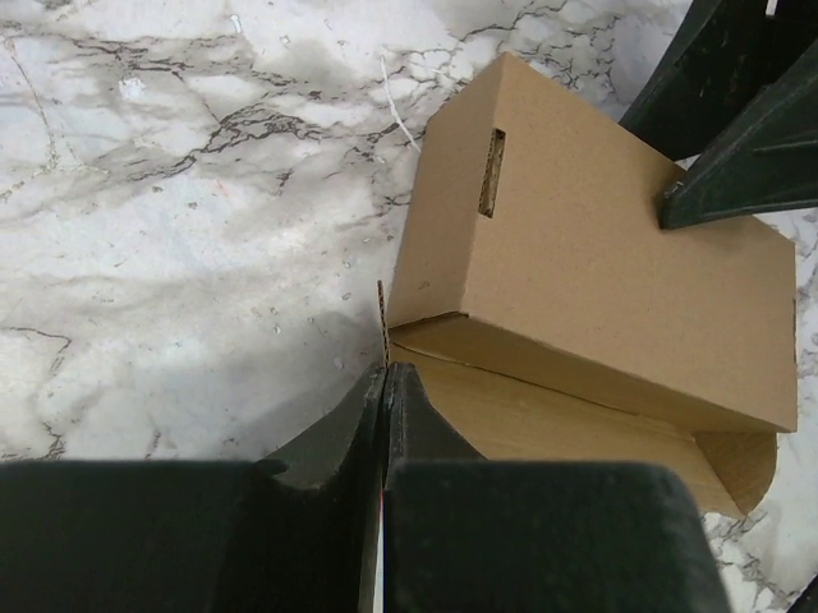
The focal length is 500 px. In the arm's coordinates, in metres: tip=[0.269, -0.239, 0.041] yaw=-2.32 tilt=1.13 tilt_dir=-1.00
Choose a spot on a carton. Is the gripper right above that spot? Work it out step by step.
Carton: at (601, 243)
Spot straight below the gripper: (351, 381)
Offset right in the image ≈ 0.067 m
Offset up in the image ≈ 0.045 m
Image right, in the arm's axes = (cos(yaw), sin(yaw)) = (cos(-2.32), sin(-2.32)) = (-0.681, -0.732)
Image up, in the arm's axes = (-sin(yaw), cos(yaw)) = (0.732, -0.681)
Move = offset right × image right + offset up × image up = 0.067 × (-0.681, -0.732) + 0.045 × (0.732, -0.681) = (-0.013, -0.080) m
Target = tip + move = (0.269, -0.239) + (-0.013, -0.080) = (0.256, -0.319) m
Distance to move = √((-0.013)² + (-0.080)²) = 0.081 m
Lined up (within 0.02 m)? 0.081 ≥ 0.02, so no
